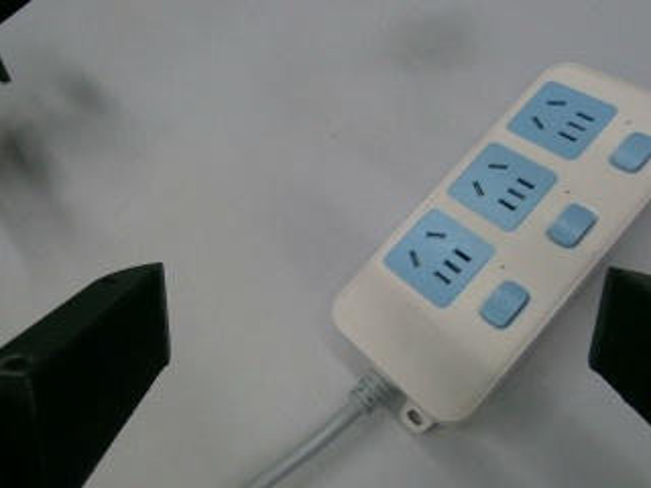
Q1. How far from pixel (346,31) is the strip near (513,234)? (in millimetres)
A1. Roughly 196 millimetres.

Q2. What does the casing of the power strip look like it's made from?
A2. It looks like it's made of hard plastic.

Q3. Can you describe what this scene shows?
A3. A white power strip with three blue socket panels and three blue switches lies at an angle on a pale, plain surface. A grey cord comes out of its lower end. Dark gripper parts poke in at the left and right edges of the view.

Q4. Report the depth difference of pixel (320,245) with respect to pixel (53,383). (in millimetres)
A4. Roughly 175 millimetres.

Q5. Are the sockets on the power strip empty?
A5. Yes, nothing is plugged into any of the sockets.

